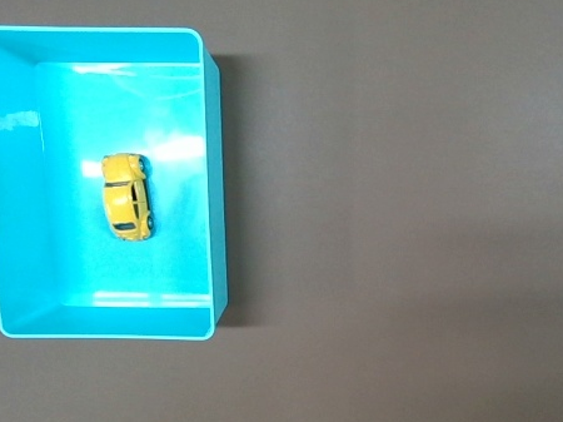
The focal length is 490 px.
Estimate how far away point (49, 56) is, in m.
0.55
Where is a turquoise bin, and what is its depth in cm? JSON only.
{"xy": [63, 98], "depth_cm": 57.8}
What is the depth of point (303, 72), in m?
0.57
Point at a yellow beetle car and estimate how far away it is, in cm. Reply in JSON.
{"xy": [126, 204], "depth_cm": 56.5}
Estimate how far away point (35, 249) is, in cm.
57.2
